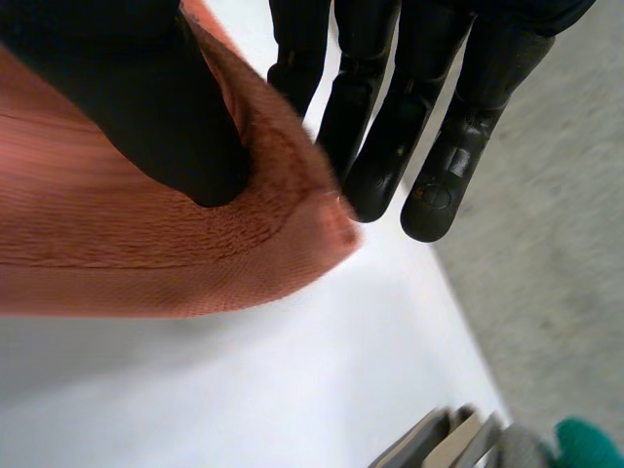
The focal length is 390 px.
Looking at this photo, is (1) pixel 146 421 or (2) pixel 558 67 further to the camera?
(2) pixel 558 67

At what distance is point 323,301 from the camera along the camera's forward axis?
1.065ft

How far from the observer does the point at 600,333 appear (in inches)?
20.31

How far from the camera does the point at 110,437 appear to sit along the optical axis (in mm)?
166

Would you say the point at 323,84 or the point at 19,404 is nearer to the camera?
the point at 19,404

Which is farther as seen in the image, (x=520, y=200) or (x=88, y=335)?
(x=520, y=200)

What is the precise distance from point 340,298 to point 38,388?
0.24 m

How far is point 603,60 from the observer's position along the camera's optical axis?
49.6cm

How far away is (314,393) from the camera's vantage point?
27.2cm

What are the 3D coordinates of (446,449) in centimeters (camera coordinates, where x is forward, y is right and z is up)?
(30.0, 10.8, -17.3)

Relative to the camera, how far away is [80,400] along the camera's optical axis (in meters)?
0.16

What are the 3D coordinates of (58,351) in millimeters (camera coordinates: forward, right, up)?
(163, -107, -52)

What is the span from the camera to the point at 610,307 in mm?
508

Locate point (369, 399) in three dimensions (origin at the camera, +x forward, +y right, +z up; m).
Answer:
(0.318, 0.050, -0.140)

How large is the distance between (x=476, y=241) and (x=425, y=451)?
1.210 ft

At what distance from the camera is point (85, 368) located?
169 millimetres

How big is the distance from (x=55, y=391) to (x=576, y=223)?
0.60 m

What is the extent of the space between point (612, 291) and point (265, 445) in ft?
1.69

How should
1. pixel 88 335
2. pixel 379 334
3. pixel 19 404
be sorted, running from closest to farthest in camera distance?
1. pixel 19 404
2. pixel 88 335
3. pixel 379 334

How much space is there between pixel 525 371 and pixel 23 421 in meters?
0.62

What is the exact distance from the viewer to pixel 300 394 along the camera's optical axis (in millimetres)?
262

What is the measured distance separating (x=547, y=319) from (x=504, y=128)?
285 mm

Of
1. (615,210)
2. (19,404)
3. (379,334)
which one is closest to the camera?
(19,404)
